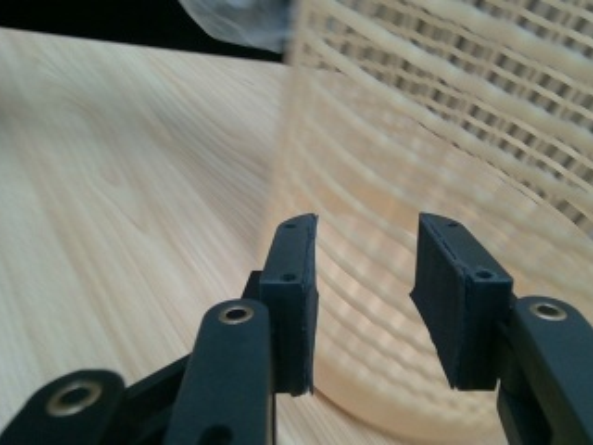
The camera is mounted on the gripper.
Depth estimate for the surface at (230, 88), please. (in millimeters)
I'd estimate 478mm.

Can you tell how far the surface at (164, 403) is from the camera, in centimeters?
I'd say 6.6cm.

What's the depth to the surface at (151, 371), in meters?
The depth is 0.183m.

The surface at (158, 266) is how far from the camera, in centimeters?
23.2cm, roughly.

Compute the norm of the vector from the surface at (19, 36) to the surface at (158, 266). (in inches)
The distance is about 12.9in.

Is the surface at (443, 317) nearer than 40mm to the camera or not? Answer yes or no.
no

